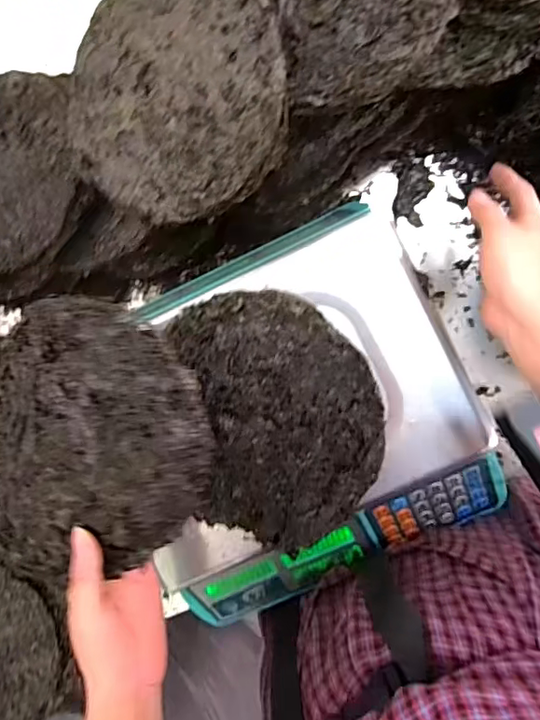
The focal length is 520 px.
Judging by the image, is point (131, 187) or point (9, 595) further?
point (9, 595)

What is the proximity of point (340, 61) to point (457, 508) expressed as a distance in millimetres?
425

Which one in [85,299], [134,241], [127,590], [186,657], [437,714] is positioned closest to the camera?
[437,714]

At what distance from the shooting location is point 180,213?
1.422ft

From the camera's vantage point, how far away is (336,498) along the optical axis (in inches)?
18.09

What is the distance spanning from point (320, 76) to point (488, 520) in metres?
0.432

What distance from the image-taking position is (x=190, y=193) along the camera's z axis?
1.395 ft

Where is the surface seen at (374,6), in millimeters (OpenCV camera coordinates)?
(79, -271, 375)

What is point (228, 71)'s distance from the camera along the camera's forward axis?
1.221ft

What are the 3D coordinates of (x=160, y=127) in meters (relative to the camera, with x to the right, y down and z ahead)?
(-0.091, -0.193, 0.406)

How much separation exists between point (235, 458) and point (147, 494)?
0.104 metres

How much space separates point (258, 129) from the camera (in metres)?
0.383

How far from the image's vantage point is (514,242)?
39.7cm

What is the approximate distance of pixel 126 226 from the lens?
49.6 cm

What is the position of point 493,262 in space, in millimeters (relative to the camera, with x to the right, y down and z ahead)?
(167, -75, 397)

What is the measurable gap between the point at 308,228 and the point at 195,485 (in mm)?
283

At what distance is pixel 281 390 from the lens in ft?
1.454

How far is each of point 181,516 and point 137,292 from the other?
1.152 feet

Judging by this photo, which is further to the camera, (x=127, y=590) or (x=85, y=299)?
(x=127, y=590)

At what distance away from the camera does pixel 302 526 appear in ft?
1.507

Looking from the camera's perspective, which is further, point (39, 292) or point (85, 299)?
point (39, 292)

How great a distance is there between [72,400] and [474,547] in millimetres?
352

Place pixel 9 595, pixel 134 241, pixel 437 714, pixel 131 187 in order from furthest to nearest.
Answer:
1. pixel 9 595
2. pixel 134 241
3. pixel 131 187
4. pixel 437 714
